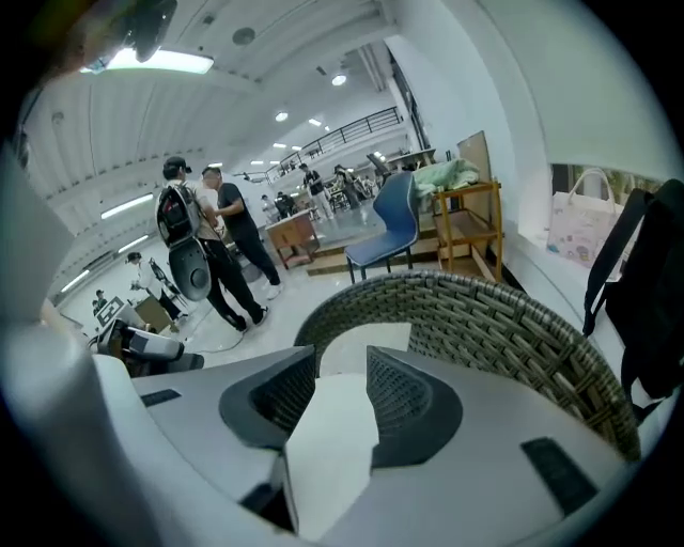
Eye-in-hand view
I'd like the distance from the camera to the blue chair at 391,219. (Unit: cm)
~104.6 cm.
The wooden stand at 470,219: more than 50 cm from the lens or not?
Yes.
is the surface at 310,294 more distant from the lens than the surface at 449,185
Yes.
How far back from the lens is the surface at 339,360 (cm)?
~81.8 cm.
